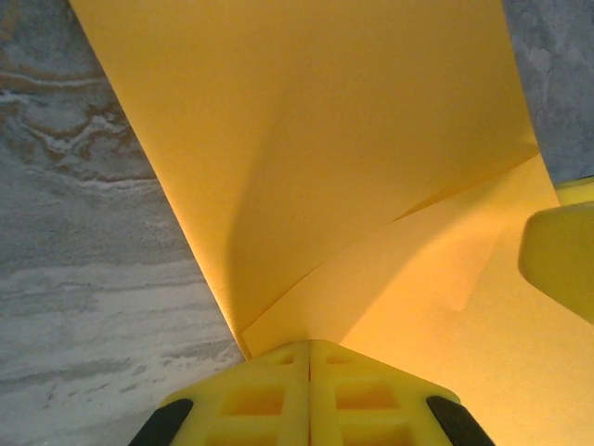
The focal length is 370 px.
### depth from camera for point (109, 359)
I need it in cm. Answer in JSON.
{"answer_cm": 7.0}

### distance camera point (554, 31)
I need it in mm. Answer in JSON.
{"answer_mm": 115}

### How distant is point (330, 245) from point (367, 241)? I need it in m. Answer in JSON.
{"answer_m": 0.011}

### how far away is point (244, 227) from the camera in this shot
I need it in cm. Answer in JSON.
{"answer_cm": 7.7}

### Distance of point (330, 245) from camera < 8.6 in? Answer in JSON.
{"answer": true}

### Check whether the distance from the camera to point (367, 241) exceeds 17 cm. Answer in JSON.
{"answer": false}

